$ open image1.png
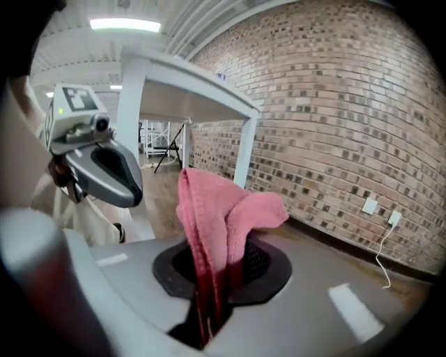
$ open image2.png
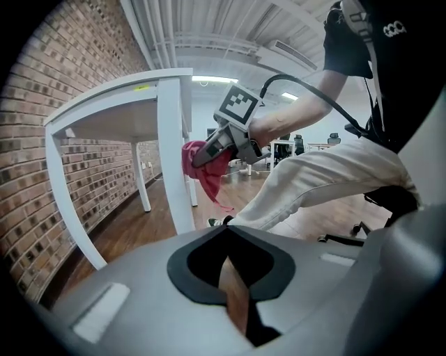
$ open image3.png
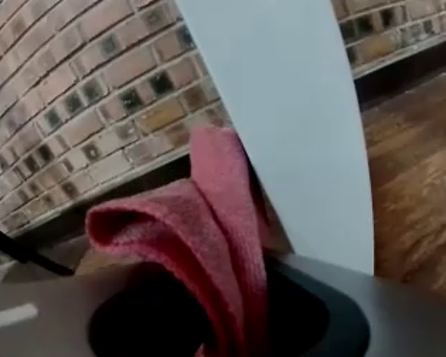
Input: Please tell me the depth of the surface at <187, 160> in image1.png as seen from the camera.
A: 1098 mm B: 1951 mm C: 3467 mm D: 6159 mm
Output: A
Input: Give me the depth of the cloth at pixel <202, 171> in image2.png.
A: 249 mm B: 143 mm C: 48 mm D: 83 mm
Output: A
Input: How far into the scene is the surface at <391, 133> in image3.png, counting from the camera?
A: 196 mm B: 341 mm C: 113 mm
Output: B
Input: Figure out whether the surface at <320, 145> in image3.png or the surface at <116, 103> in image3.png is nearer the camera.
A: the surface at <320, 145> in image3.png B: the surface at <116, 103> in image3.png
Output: A
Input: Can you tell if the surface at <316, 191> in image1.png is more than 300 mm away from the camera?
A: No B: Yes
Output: B
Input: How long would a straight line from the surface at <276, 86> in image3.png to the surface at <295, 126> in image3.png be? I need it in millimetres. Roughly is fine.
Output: 21 mm.
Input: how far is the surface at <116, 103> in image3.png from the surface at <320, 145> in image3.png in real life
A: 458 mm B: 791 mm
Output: A
